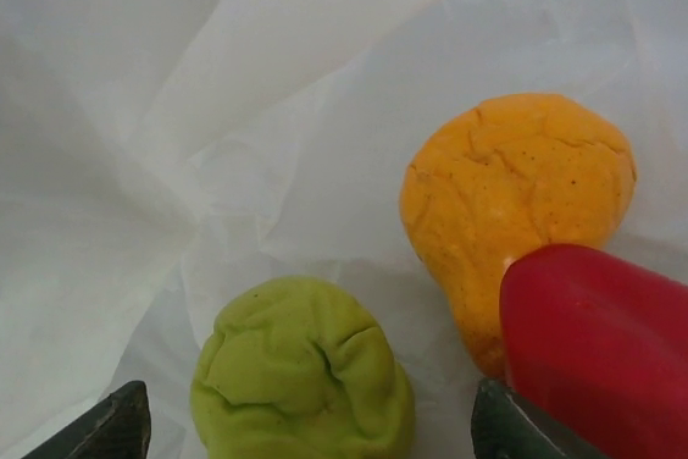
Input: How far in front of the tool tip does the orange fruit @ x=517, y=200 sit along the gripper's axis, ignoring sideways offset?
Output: About 0.048m along the axis.
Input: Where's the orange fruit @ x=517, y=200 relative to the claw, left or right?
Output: Pretty sure it's right.
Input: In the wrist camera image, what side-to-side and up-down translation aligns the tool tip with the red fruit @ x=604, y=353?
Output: Move 0.060m to the right and 0.008m up.
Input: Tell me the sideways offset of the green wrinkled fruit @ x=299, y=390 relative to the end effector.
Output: 0.003m to the left, approximately.
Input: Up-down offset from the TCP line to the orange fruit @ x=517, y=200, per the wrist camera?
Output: Shift 0.024m up to line up.
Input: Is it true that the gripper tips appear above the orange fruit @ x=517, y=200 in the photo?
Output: No.
